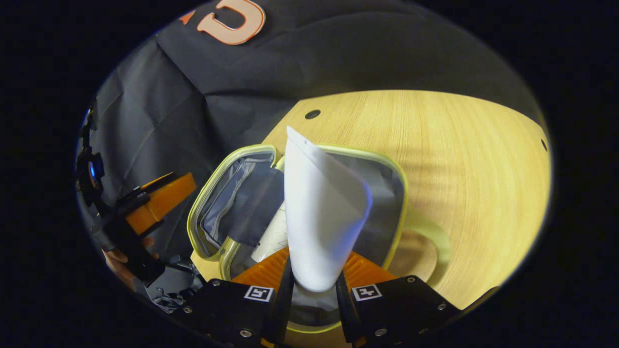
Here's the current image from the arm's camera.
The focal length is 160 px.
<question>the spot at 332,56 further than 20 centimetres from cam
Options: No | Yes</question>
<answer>Yes</answer>
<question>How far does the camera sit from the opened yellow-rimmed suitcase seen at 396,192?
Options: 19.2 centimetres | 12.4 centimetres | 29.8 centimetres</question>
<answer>19.2 centimetres</answer>
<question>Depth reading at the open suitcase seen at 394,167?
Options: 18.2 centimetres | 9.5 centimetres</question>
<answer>18.2 centimetres</answer>
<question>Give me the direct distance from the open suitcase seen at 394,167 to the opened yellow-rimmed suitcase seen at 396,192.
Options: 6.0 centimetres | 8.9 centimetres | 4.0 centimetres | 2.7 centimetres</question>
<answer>4.0 centimetres</answer>
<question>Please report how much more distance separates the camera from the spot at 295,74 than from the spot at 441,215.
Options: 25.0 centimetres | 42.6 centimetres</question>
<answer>25.0 centimetres</answer>
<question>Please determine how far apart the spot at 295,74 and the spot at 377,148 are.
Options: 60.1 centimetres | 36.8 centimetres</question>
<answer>36.8 centimetres</answer>
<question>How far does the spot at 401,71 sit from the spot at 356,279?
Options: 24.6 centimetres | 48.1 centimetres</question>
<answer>48.1 centimetres</answer>
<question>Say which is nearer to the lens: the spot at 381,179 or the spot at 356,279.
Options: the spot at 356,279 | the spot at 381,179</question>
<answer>the spot at 356,279</answer>
